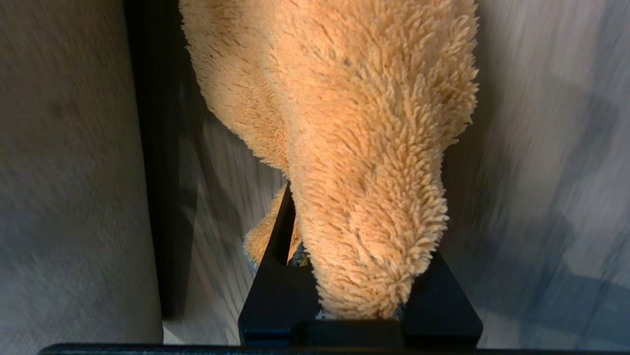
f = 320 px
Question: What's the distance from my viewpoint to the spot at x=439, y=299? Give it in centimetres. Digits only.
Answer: 7.2

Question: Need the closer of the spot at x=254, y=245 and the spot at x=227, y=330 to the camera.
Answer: spot at x=254, y=245

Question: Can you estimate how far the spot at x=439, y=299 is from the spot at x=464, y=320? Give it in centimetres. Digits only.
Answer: 0.7

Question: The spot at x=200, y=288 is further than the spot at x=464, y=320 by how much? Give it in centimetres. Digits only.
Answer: 13.3

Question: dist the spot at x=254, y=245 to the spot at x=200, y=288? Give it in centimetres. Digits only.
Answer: 11.0

